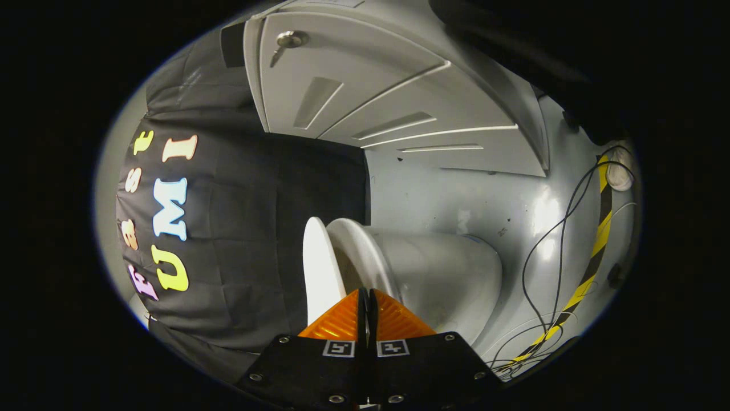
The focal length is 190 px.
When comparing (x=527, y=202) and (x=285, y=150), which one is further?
(x=285, y=150)

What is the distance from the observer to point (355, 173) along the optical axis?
1087 mm

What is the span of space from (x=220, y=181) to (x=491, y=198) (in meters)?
1.075

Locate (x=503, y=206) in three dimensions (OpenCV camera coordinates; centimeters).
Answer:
(29.8, -1.7, 34.5)

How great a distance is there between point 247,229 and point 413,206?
0.761 m

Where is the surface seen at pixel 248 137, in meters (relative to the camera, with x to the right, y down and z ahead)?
(-0.634, -0.446, 0.744)

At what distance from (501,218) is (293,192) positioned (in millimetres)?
878

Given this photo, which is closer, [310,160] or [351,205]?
[310,160]

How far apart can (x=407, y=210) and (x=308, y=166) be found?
1.959ft

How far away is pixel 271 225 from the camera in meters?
0.824

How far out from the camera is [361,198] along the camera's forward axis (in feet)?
3.584

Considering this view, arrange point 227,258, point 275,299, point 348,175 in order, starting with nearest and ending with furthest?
point 227,258 < point 275,299 < point 348,175

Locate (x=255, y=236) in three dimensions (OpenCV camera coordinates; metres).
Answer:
(-0.558, 0.129, 0.781)

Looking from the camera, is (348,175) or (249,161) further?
(348,175)

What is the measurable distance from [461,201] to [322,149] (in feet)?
2.685

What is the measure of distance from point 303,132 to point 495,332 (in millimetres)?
704

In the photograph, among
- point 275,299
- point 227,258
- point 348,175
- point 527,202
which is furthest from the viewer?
point 348,175

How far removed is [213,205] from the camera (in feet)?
2.197

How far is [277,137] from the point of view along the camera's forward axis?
0.834m

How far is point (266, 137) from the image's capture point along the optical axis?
2.613ft

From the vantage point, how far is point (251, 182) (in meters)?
0.771

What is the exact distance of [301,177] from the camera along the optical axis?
2.975 ft

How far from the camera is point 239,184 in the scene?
738mm
